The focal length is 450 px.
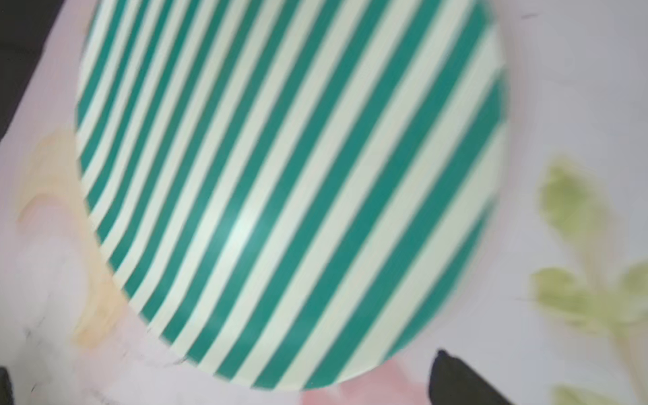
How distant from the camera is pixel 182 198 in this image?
0.257 meters

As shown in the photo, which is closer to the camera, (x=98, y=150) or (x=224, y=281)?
(x=224, y=281)

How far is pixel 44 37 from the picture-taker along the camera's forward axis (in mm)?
295

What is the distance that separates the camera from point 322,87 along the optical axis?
214 mm

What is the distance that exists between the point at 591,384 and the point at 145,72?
248 millimetres

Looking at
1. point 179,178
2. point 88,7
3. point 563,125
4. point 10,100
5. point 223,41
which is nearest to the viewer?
point 563,125

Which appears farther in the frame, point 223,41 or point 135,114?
point 135,114

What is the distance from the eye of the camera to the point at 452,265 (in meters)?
0.200

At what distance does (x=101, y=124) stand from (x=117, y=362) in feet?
0.491

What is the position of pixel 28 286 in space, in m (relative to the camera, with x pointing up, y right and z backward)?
(-0.066, -0.241, -0.339)

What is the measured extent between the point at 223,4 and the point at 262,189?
9.7cm

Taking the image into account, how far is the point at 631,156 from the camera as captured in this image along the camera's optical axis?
0.587ft

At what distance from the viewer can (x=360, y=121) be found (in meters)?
0.209

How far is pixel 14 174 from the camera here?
13.48 inches

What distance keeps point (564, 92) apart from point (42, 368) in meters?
0.376

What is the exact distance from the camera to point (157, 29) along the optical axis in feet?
0.839

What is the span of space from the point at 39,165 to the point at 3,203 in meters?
0.069

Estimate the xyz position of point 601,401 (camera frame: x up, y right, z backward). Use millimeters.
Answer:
(-60, 88, -191)

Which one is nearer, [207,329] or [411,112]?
[411,112]

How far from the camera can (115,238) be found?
285 mm

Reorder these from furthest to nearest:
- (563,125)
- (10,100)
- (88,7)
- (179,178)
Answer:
(10,100) → (88,7) → (179,178) → (563,125)

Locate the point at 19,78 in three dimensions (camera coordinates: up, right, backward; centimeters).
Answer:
(8.9, -23.8, -30.4)

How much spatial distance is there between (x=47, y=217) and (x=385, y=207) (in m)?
0.267
